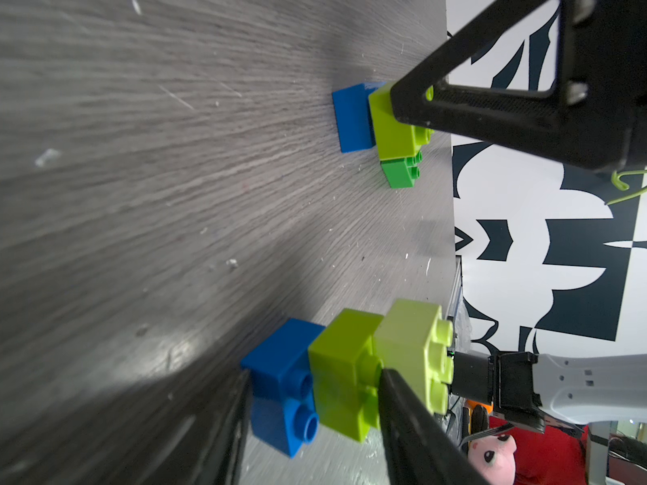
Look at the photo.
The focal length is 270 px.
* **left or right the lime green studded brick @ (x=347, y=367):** Right.
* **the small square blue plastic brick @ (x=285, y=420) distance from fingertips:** 1.9 centimetres.
